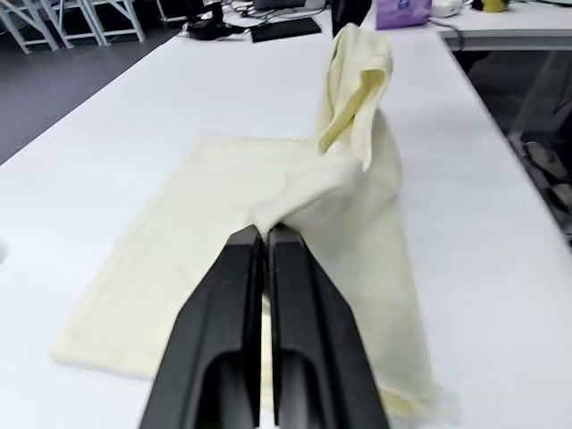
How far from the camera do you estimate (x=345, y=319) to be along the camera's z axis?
0.198ft

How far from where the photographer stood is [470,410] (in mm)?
173

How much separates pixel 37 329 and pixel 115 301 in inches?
2.60

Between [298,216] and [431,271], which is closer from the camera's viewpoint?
[298,216]

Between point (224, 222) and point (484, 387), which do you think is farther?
point (224, 222)

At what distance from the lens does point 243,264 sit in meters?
0.070

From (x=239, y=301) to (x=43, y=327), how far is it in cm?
27.4

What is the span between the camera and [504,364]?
188 millimetres

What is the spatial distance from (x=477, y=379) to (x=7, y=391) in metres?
0.348

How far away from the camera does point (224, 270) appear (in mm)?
69

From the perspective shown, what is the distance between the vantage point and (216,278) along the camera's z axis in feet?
0.220

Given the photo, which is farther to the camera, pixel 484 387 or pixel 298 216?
pixel 484 387

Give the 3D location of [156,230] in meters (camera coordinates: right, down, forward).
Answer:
(-0.141, 0.006, 0.301)

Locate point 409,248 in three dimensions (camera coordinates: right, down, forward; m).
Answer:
(0.121, 0.022, 0.259)

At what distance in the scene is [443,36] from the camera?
0.730m

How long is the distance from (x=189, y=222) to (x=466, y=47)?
0.931 metres

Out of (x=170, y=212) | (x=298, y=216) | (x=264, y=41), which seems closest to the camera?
(x=298, y=216)

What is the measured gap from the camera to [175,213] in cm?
31.8

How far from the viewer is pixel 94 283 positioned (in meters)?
0.261

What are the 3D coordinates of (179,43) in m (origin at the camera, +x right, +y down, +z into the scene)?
(-0.302, -0.525, 0.783)

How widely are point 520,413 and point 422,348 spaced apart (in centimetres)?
6.4

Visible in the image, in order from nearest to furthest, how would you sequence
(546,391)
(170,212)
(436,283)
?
(546,391) → (436,283) → (170,212)

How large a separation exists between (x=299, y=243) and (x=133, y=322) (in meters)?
0.223
